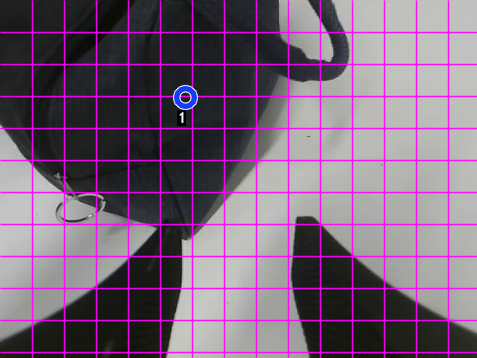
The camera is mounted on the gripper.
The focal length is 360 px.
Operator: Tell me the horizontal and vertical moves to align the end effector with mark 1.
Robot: 2.5 cm to the left, 2.6 cm up
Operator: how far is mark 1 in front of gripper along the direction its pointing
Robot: approx. 9.3 cm
